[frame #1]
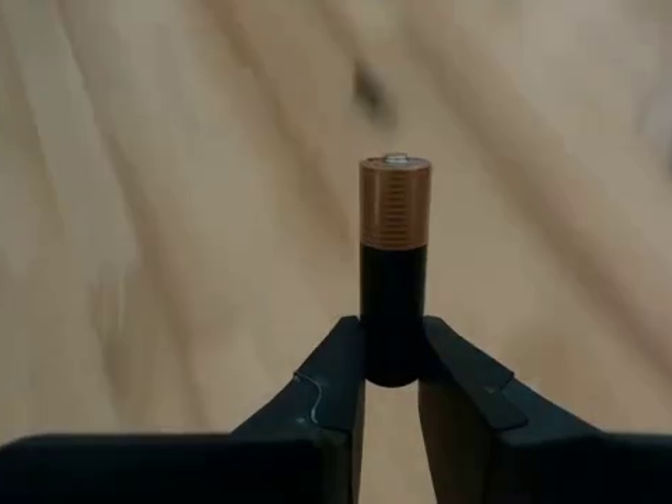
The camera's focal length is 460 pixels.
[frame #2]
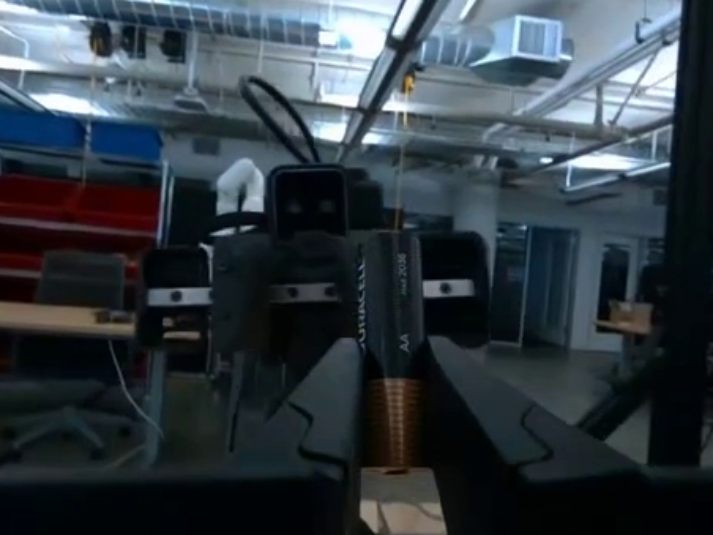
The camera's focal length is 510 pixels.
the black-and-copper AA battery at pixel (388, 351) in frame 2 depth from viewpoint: 10 cm
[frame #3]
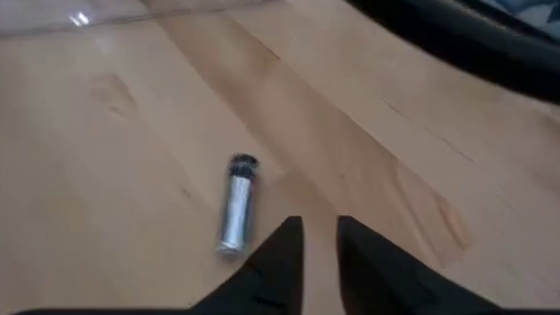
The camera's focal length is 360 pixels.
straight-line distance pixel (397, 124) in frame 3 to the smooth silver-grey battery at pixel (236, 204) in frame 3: 10 cm
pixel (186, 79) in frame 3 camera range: 22 cm
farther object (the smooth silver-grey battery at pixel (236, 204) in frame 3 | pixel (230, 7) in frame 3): pixel (230, 7) in frame 3
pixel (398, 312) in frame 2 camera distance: 10 cm
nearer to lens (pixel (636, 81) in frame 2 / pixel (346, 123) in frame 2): pixel (636, 81) in frame 2
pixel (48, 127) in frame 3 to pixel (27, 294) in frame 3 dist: 9 cm
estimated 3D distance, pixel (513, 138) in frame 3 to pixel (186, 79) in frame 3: 19 cm
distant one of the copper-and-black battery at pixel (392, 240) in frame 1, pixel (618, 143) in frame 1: pixel (618, 143) in frame 1
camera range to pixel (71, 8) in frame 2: 382 cm
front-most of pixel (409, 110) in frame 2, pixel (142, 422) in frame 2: pixel (142, 422) in frame 2
